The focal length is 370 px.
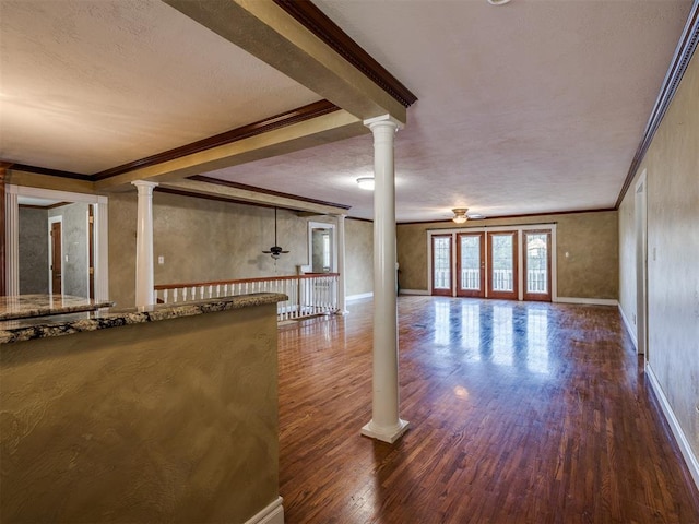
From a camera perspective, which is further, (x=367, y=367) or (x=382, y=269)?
(x=367, y=367)

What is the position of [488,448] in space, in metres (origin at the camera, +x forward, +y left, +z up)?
(2.44, -0.92, -1.23)

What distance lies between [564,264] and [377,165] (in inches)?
349

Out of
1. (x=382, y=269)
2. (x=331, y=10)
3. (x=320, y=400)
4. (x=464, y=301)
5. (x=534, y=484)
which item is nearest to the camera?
(x=331, y=10)

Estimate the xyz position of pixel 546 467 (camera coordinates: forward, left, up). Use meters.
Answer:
(2.20, -1.17, -1.23)

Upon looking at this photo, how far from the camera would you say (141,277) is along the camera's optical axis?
472 cm

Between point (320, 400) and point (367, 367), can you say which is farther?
point (367, 367)

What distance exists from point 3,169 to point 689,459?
21.9ft

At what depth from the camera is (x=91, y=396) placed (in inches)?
45.2

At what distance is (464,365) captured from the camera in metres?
4.26

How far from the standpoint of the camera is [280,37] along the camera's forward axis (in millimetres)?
1654

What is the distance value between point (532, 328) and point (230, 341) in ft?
20.0

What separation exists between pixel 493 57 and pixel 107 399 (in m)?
2.50

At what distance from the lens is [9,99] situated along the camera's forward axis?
8.81 ft

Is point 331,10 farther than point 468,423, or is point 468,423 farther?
point 468,423

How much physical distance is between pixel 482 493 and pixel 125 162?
4.90m

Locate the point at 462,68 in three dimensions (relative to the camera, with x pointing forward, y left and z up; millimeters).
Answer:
(2285, -699, 1198)

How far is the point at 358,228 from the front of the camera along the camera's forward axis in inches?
433

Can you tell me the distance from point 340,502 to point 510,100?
2.89 m

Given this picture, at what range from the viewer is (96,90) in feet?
8.44

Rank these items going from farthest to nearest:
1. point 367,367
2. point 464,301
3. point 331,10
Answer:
point 464,301, point 367,367, point 331,10

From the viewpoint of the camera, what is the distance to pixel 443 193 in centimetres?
659

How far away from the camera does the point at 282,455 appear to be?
2.37 m
